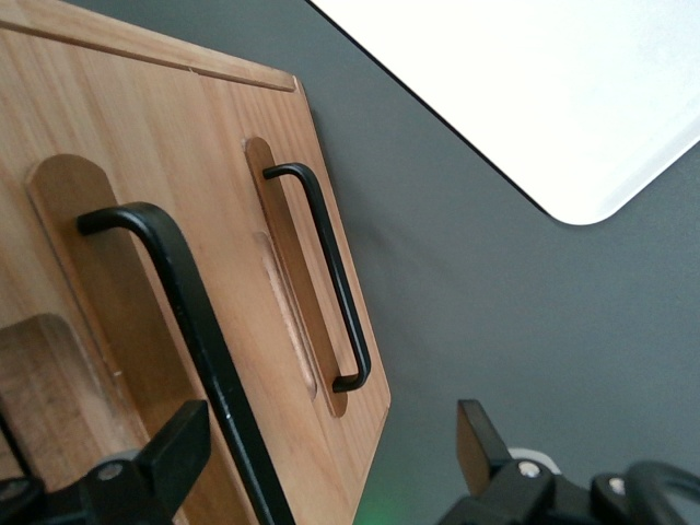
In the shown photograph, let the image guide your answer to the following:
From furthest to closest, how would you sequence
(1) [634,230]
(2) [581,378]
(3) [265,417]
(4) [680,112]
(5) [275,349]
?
(2) [581,378] → (1) [634,230] → (4) [680,112] → (5) [275,349] → (3) [265,417]

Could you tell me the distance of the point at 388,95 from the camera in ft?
1.191

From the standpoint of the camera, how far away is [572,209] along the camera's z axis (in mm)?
345

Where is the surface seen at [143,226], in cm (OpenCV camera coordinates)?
(-7.0, -1.2, 13.8)

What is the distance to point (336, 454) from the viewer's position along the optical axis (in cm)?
29.9

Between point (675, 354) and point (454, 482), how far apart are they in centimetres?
25.8

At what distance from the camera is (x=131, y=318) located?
0.157m

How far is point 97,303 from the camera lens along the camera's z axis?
0.145m

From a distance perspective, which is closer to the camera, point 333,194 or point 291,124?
point 291,124

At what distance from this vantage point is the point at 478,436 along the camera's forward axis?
0.366 ft

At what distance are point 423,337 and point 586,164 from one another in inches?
8.36

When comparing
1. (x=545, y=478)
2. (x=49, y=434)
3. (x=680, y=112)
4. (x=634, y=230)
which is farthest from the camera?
(x=634, y=230)

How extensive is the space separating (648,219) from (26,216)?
396 millimetres

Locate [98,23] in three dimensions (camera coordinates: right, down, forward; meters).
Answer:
(-0.108, -0.101, 0.175)

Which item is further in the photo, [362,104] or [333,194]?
[333,194]

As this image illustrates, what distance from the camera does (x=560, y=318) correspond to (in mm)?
380

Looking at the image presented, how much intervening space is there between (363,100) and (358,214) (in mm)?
103

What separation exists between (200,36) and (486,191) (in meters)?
0.301

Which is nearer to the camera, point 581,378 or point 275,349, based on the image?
point 275,349

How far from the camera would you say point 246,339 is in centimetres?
22.6

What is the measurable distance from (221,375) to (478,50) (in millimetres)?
311

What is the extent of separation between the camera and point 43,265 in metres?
0.133

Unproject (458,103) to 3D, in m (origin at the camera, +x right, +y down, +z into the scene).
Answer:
(0.085, -0.131, 0.345)
